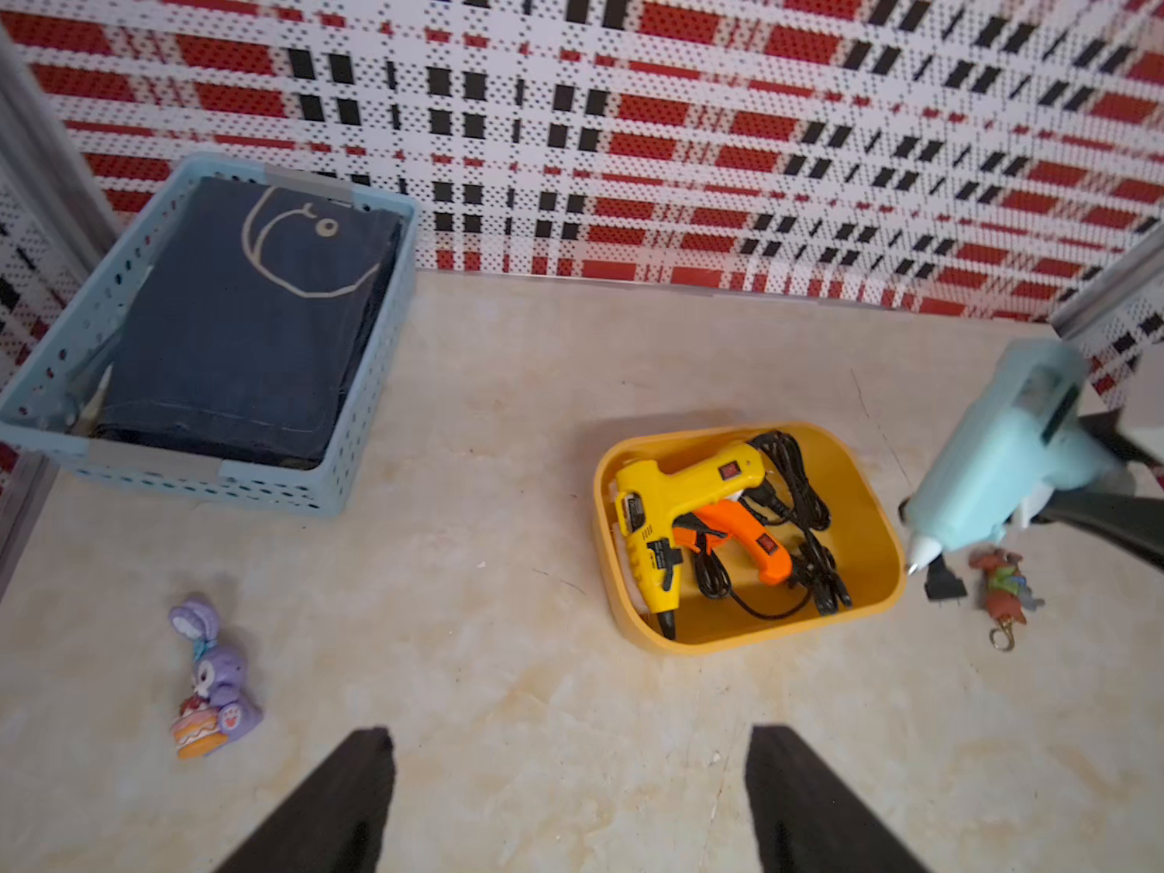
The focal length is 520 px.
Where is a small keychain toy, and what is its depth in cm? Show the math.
Position in the image: (216, 714)
Edges: (177, 605), (223, 744)
Size in the image = √((223 − 177)² + (744 − 605)²) = 146 px
Real size ≈ 9.1 cm
Distance from the camera = focal length × real size ÷ size in the image = 520 × 9.1 ÷ 146 = 32.4 cm
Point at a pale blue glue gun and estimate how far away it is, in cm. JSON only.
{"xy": [1017, 453], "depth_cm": 21.1}
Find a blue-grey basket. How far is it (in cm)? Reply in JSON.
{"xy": [51, 389], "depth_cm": 35.5}
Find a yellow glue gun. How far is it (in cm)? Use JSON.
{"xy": [656, 498], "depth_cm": 38.8}
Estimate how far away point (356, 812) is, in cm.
8.2
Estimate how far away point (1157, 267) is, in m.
0.670
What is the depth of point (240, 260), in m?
0.420
